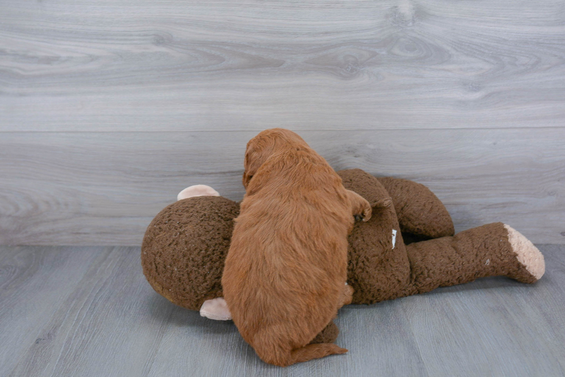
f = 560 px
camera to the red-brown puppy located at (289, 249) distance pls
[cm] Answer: That's 58.5 cm.
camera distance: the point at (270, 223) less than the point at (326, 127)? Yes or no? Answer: Yes
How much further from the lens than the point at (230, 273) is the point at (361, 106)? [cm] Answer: Just about 16.3 cm.
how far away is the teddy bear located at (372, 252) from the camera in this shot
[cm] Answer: That's 68.2 cm.
